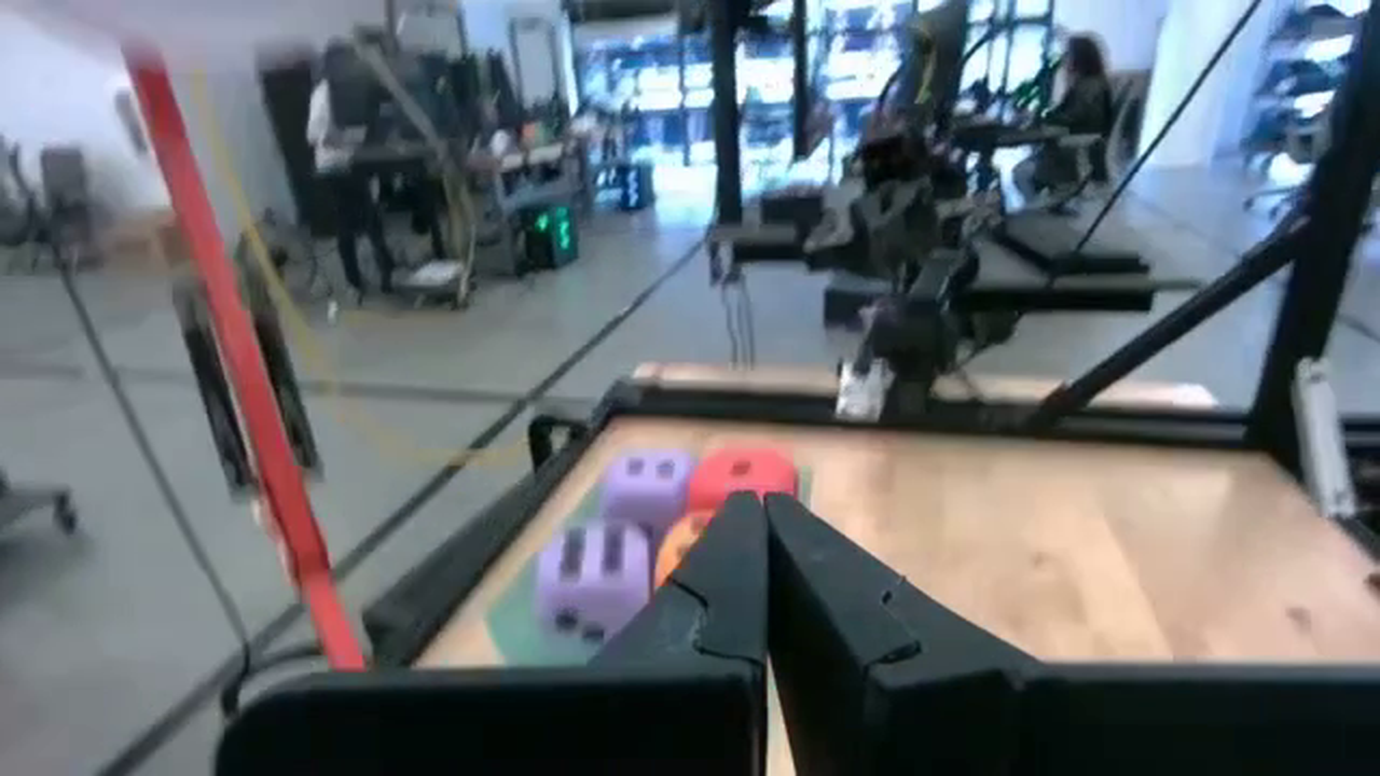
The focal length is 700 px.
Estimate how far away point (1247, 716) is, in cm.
3.5
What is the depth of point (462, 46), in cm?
466.0
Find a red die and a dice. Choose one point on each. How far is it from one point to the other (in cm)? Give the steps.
Red die: at (736, 470), depth ≈ 55.6 cm
Dice: at (596, 559), depth ≈ 48.3 cm
Offset across the image ≈ 11.4 cm
Depth offset = 55.6 - 48.3 = 7.3 cm
Total distance = √(offset across the image² + depth offset²) = √(11.4² + 7.3²) = 13.5 cm
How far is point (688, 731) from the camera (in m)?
0.04
